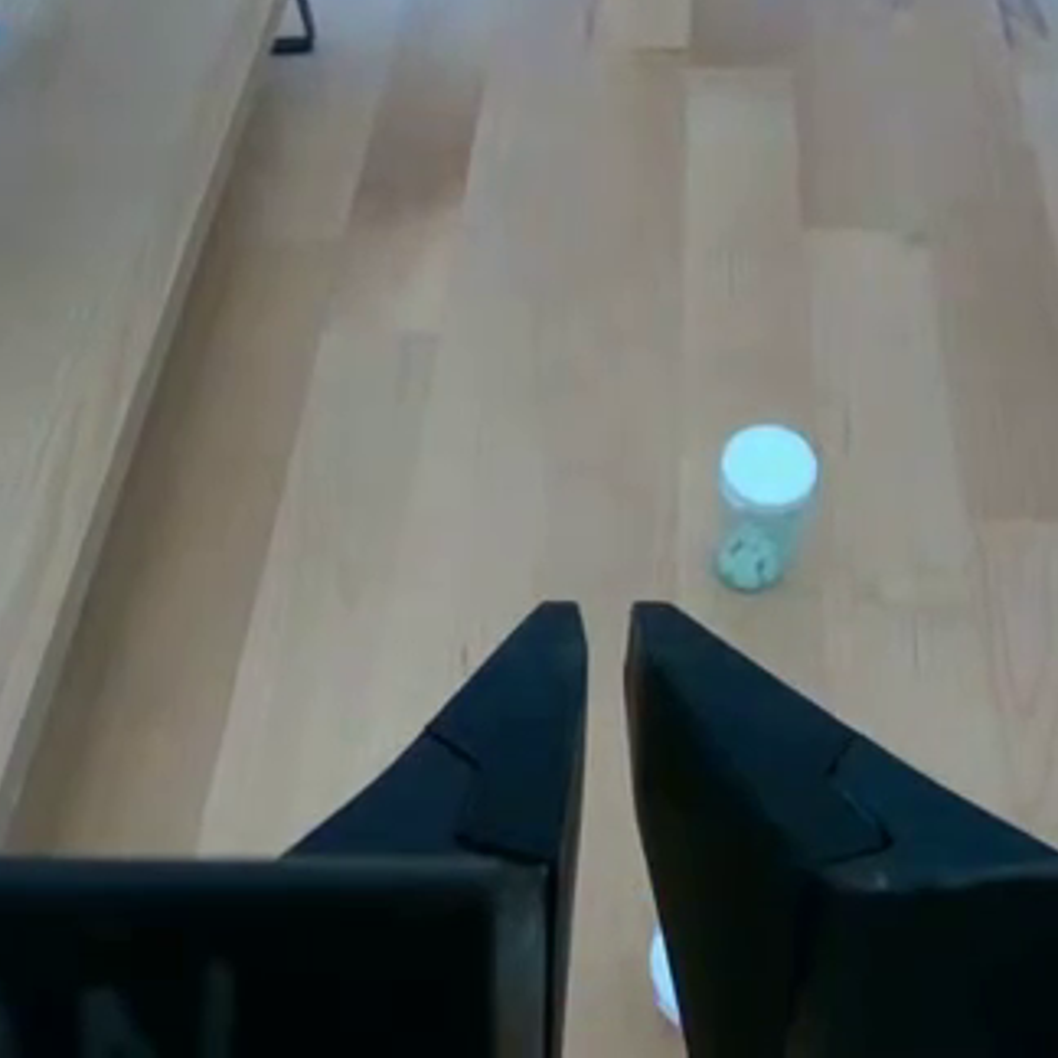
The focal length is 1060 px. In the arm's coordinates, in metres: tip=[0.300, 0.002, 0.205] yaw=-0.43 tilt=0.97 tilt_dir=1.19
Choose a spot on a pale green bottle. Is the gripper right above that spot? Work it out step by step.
Pale green bottle: at (765, 504)
Where the gripper would land: (600, 1009)
Offset right in the image ~ 0.051 m
Offset up in the image ~ 0.117 m
Image right, in the arm's axes = (cos(yaw), sin(yaw)) = (cos(-0.43), sin(-0.43)) = (0.909, -0.417)
Image up, in the arm's axes = (-sin(yaw), cos(yaw)) = (0.417, 0.909)
Move = offset right * image right + offset up * image up = 0.051 * (0.909, -0.417) + 0.117 * (0.417, 0.909) = (0.095, 0.085) m
New position = tip + move = (0.300, 0.002) + (0.095, 0.085) = (0.395, 0.087) m
Distance to move = sqrt(0.095**2 + 0.085**2) = 0.127 m
Lined up (within 0.02 m)? 0.127 >= 0.02, so no
